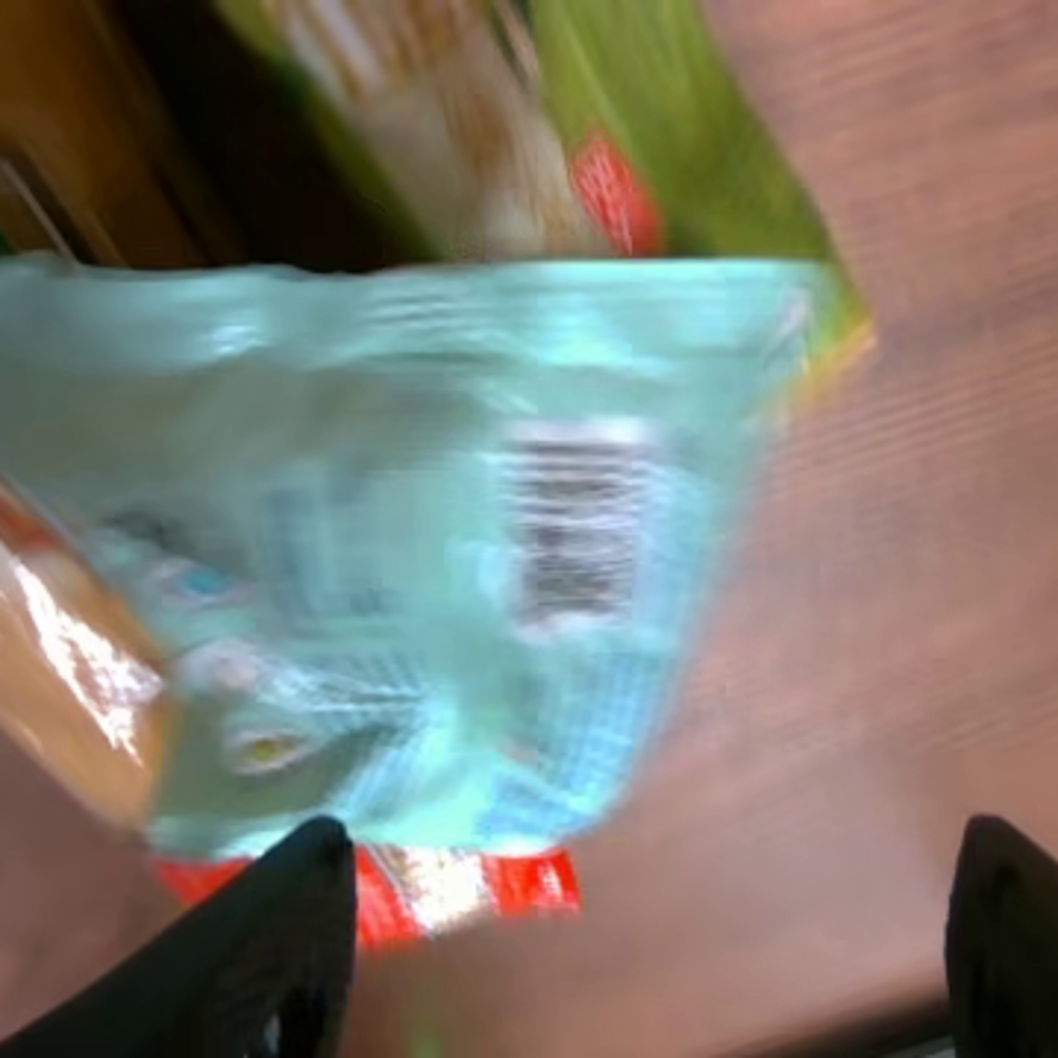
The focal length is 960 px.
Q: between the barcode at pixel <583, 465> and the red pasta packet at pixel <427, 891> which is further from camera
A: The red pasta packet
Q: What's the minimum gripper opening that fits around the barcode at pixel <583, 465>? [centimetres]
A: 1.5 cm
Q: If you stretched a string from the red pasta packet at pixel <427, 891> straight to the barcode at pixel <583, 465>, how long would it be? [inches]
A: 5.5 in
